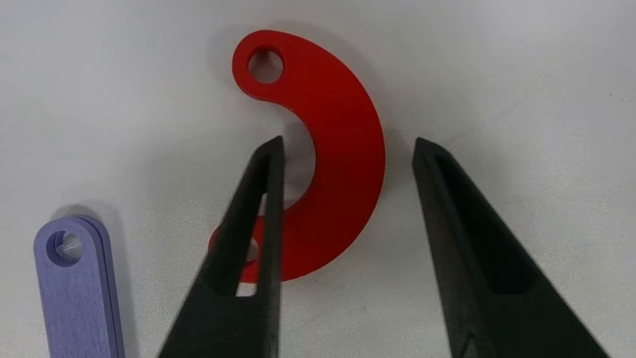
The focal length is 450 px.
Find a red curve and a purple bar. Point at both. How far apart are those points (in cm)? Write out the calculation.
Red curve: at (328, 163), depth ≈ 12.2 cm
Purple bar: at (80, 323), depth ≈ 12.5 cm
Gap across the image ≈ 8.3 cm
Depth gap = 12.5 − 12.2 = 0.3 cm
Distance = √(gap across the image² + depth gap²) = √(8.3² + 0.3²) = 8.3 cm
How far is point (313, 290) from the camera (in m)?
0.13
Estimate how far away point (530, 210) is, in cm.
12.8
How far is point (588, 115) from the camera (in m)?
0.13
